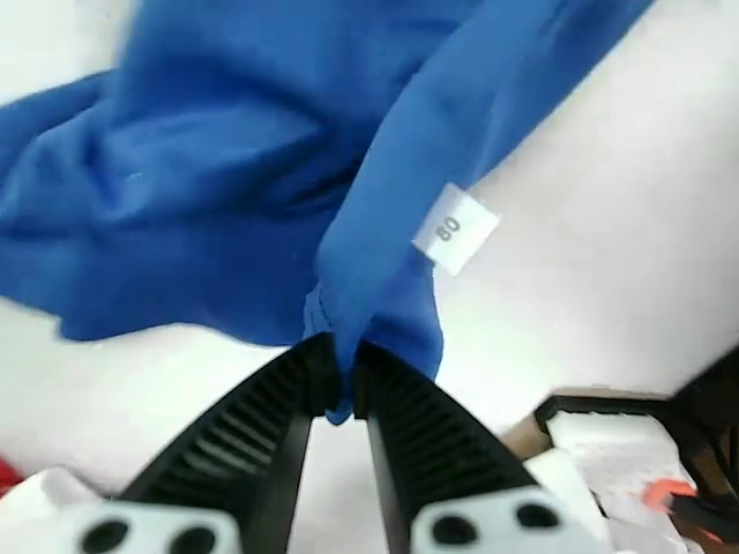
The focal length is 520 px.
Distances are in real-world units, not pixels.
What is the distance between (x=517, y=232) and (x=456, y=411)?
115mm

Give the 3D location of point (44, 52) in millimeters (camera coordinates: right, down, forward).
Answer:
(-98, -68, 157)

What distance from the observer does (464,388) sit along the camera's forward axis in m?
0.238

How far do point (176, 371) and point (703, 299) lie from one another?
22.7cm

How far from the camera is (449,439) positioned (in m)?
0.094

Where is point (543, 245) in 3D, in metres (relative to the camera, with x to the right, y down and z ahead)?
(0.068, -0.012, 0.205)

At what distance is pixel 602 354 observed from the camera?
234 mm

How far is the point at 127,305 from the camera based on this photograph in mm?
195

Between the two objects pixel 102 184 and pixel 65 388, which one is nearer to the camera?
pixel 102 184

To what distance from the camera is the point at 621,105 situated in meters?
0.179

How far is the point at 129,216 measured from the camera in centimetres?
17.3

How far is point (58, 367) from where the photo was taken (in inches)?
8.58

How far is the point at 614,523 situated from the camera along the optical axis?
25.7 centimetres

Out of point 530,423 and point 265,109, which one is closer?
point 265,109

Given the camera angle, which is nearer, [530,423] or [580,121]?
[580,121]

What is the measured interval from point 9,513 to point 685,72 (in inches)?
12.24

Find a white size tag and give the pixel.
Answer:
(455, 229)

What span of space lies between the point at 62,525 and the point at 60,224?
0.133 m
